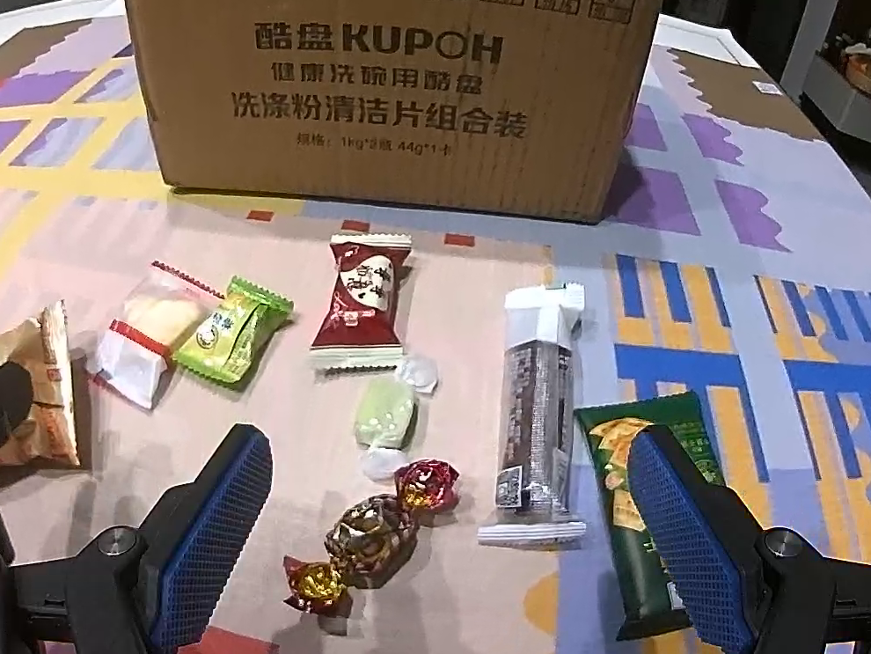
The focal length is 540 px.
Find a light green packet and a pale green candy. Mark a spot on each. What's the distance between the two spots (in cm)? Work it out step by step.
Light green packet: pixel (223, 347), depth: about 19.3 cm
Pale green candy: pixel (385, 406), depth: about 18.2 cm
Offset across the image: about 6.6 cm
Depth offset = 19.3 - 18.2 = 1.1 cm
Straight-line distance = sqrt(offset across the image^2 + depth offset^2) = sqrt(6.6^2 + 1.1^2) = 6.7 cm
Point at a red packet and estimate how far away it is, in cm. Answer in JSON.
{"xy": [355, 334], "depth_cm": 19.9}
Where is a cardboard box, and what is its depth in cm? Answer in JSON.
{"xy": [424, 40], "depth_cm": 20.3}
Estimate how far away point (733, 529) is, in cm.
7.6
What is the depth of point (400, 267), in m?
0.234
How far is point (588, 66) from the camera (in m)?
0.207
